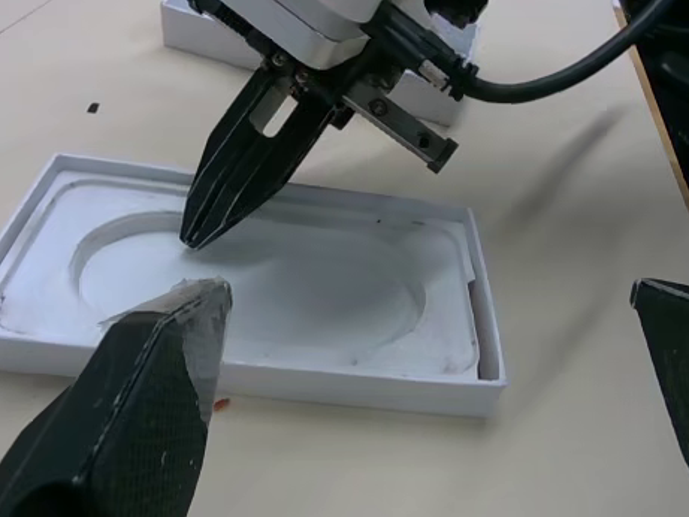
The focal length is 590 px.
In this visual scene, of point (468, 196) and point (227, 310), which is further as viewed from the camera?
point (468, 196)

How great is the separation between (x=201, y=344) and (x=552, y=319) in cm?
17.9

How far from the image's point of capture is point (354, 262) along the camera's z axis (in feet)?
0.782

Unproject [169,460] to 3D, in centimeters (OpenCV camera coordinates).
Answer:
(-2.2, 2.5, 7.4)

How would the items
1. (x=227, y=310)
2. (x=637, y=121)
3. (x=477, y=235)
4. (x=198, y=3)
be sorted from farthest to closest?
1. (x=637, y=121)
2. (x=477, y=235)
3. (x=198, y=3)
4. (x=227, y=310)

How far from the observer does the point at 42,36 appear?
1.104 ft

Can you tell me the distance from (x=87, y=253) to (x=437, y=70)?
145 mm

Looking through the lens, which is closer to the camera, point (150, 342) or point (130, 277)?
point (150, 342)

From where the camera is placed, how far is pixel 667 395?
89 millimetres

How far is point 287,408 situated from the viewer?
0.633ft

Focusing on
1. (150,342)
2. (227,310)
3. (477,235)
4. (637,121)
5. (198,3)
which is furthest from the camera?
(637,121)

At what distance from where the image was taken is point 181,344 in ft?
0.264

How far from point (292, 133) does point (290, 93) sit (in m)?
0.015

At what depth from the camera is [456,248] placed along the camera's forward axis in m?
0.247

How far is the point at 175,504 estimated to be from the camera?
0.075 metres

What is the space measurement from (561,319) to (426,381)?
0.238ft

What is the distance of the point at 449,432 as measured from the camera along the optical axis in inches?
7.65

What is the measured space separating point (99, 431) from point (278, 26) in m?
0.126

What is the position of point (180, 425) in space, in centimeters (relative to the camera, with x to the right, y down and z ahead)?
(-2.2, 2.2, 7.8)

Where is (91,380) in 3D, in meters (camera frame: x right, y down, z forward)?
(-0.028, 0.014, 0.066)

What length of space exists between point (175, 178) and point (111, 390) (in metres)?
0.192

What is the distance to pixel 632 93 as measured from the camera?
1.285ft

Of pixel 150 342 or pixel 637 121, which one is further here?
pixel 637 121
